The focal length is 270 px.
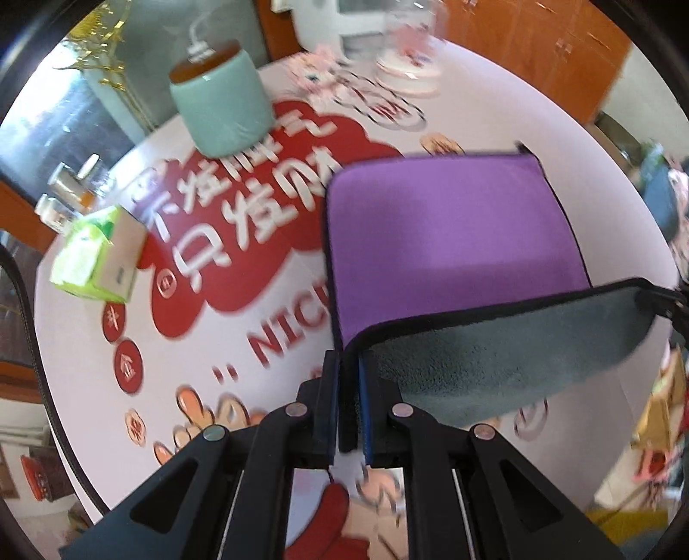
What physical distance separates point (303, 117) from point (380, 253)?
232mm

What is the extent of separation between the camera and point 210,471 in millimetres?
49

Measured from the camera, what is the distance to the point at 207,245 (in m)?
0.248

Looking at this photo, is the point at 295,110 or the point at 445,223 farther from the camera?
the point at 295,110

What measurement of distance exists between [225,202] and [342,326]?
0.624ft

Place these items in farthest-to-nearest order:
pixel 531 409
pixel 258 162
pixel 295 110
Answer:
pixel 295 110, pixel 258 162, pixel 531 409

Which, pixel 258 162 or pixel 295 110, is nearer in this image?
pixel 258 162

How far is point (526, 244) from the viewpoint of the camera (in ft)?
0.727

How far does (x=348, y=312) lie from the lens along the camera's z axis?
21.4 centimetres

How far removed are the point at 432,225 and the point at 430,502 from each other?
0.228m

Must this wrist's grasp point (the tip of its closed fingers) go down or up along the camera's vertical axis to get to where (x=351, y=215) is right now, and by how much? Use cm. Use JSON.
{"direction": "up", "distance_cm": 10.6}

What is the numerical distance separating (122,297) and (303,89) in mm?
350

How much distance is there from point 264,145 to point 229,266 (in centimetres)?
16.8

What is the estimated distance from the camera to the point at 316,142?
282 mm

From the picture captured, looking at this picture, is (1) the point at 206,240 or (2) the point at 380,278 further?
(1) the point at 206,240

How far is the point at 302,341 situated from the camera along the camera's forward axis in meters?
0.214

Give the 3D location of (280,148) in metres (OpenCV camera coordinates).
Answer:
(-0.075, -0.174, 0.283)

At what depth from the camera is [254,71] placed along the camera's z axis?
213mm

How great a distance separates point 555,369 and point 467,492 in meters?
0.159

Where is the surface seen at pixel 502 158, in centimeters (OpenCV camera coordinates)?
(19.9, -16.6, 25.4)

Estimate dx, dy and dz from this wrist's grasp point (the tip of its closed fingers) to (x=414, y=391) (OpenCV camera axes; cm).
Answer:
(4.0, 2.1, 0.6)

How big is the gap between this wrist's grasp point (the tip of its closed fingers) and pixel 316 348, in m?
0.084

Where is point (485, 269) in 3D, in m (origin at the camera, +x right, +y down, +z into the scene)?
(0.131, -0.021, 0.217)

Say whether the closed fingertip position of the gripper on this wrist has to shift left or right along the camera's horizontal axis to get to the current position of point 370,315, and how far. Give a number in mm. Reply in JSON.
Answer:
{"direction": "right", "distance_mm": 23}

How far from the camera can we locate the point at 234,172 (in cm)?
27.8

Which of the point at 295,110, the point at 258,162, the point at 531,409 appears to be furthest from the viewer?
the point at 295,110

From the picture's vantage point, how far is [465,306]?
0.209m
